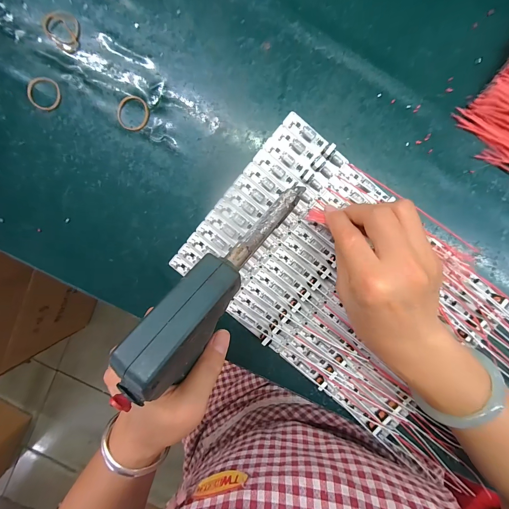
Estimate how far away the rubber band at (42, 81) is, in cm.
25.2
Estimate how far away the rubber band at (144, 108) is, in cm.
25.2
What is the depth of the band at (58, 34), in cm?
24.8
